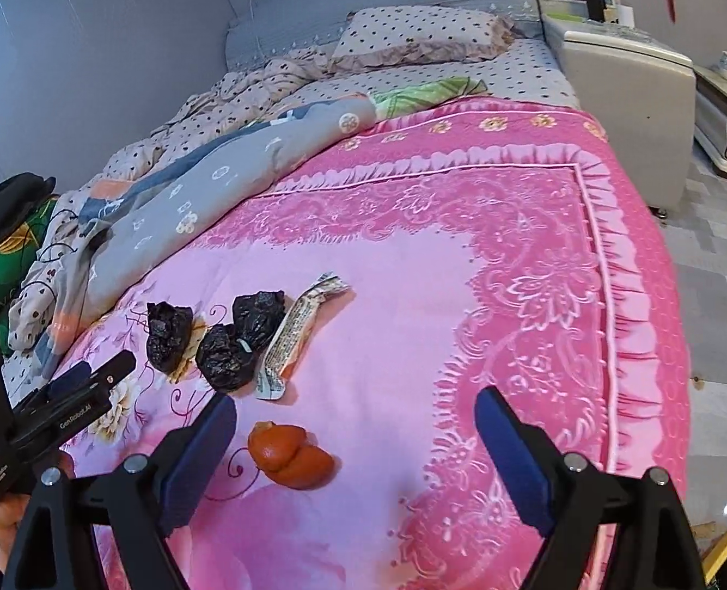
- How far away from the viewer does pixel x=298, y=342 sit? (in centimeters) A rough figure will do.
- Approximately 29 cm.
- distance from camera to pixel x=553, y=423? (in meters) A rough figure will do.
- Maybe 0.18 m.
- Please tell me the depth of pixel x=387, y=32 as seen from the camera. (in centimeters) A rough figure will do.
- It's roughly 114 cm from the lens.
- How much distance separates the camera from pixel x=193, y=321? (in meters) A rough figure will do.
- Looks like 0.37 m.
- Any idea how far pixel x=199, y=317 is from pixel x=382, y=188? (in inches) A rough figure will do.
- Around 11 in, point to point.
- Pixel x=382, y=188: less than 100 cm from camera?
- Yes
